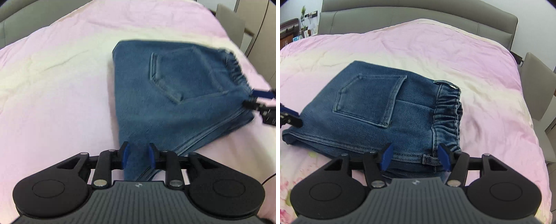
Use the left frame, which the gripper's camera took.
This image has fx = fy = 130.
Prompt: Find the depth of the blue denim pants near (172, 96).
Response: Approx. 203 mm

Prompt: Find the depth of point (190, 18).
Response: Approx. 523 mm

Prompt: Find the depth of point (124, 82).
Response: Approx. 224 mm

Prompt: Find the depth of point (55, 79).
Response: Approx. 282 mm

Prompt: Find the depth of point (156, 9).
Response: Approx. 511 mm

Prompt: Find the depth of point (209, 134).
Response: Approx. 185 mm

